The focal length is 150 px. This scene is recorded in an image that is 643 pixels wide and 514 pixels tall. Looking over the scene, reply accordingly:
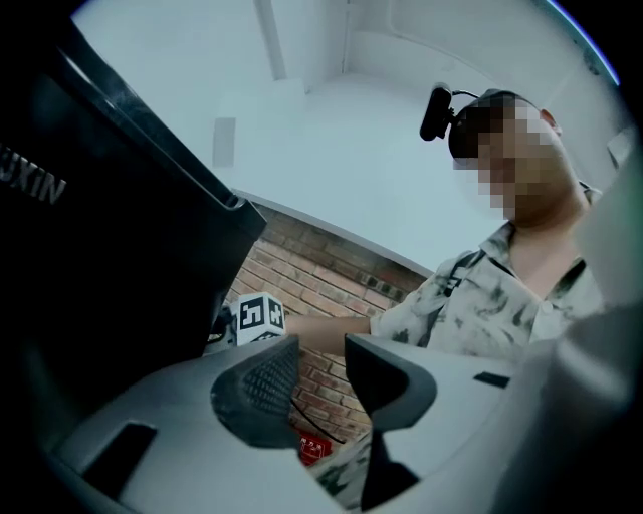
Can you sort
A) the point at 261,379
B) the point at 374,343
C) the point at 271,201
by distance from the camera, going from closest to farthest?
the point at 261,379, the point at 374,343, the point at 271,201

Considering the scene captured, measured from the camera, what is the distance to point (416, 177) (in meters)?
0.506

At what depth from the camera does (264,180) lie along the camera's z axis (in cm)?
60.2

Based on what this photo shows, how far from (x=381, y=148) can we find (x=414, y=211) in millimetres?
279

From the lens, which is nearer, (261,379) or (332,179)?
(261,379)

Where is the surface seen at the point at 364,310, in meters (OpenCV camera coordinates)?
(0.180, 0.224, 0.609)

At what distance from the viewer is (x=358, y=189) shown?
55.0 centimetres

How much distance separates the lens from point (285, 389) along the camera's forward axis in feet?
0.283

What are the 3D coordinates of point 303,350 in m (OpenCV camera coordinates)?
(-0.074, 0.392, 0.577)

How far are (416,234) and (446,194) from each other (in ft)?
0.763

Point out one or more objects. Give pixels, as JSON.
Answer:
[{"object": "black mini fridge", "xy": [111, 282]}]

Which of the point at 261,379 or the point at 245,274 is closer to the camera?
the point at 261,379

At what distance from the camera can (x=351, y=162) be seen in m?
0.527

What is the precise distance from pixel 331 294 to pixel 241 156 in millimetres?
744

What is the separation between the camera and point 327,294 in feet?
2.070

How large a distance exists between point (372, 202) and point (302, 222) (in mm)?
332

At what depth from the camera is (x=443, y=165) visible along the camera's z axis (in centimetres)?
46.1

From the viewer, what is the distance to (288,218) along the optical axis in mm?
723
